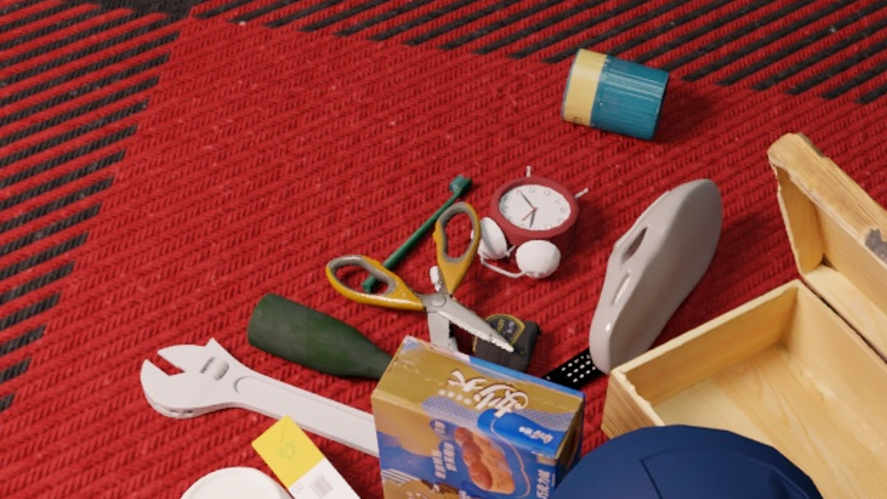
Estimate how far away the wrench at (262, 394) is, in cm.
120.8
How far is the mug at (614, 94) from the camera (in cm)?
148.4
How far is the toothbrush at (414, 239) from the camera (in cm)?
136.2
